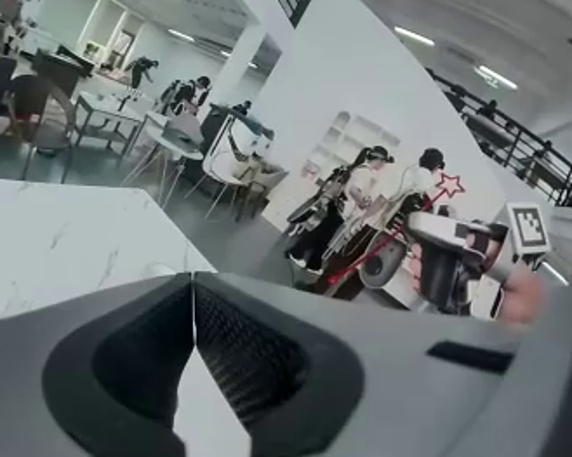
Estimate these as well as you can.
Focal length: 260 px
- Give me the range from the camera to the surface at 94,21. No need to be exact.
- 2.7 meters
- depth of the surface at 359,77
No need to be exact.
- 3.6 meters
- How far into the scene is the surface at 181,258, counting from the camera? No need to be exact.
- 0.7 meters
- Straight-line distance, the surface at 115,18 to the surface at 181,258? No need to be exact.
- 5.2 meters
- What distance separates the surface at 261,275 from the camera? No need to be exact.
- 2.6 meters
